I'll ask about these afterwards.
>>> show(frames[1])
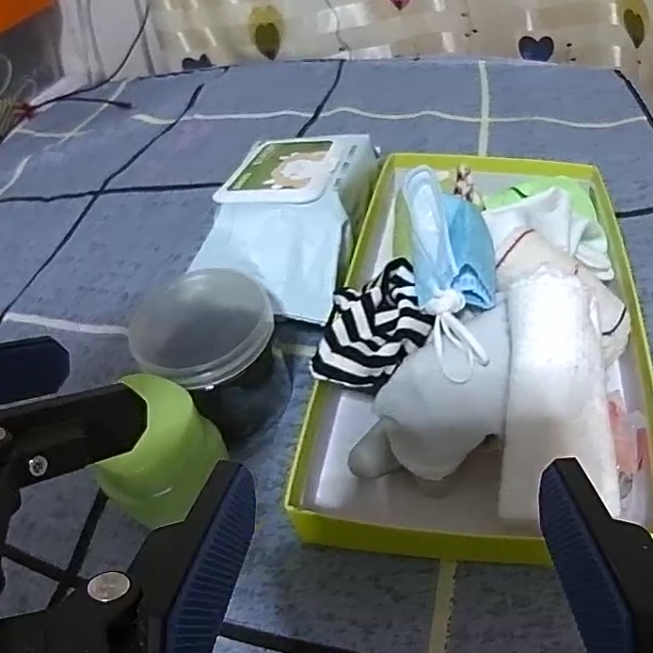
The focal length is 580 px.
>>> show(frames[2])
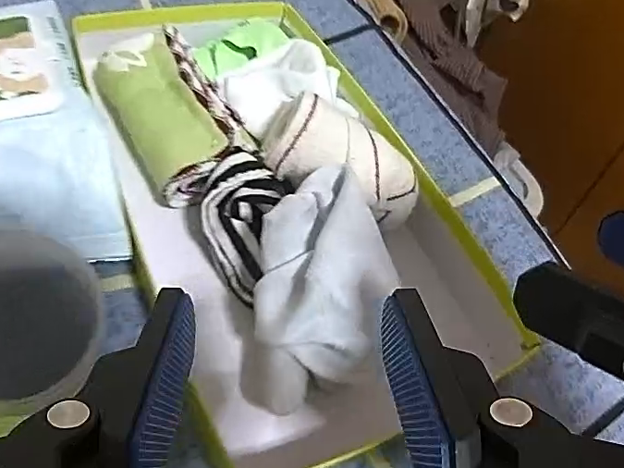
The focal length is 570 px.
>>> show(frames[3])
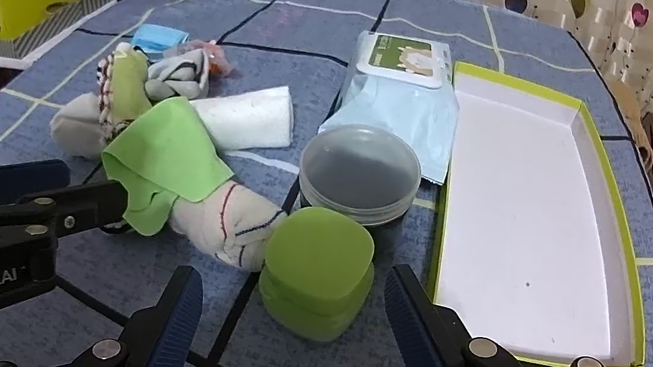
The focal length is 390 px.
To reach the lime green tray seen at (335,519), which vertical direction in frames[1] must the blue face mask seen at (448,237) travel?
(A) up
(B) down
B

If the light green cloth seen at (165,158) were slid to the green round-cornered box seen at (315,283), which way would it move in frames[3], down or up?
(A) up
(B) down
B

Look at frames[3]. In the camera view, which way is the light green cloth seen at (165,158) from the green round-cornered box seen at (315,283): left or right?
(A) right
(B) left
B

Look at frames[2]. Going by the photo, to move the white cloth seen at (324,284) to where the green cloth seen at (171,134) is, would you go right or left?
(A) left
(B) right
A

